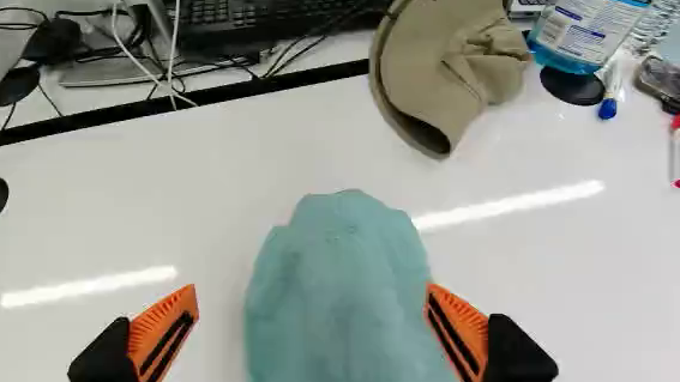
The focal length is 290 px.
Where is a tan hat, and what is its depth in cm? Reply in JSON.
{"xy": [449, 55], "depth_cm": 37.0}
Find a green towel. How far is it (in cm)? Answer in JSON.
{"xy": [337, 333], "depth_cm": 21.5}
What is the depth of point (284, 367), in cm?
24.2
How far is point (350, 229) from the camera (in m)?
0.25
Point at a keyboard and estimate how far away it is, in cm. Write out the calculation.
Location: (228, 19)
Opposite edges: (180, 25), (390, 3)
Size in the image = sqrt((390 - 180)^2 + (25 - 3)^2) = 211 px
Actual size ≈ 31.4 cm
Distance from the camera = focal length * actual size / size in the image = 290 * 31.4 / 211 = 43.2 cm
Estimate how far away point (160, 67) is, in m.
0.40
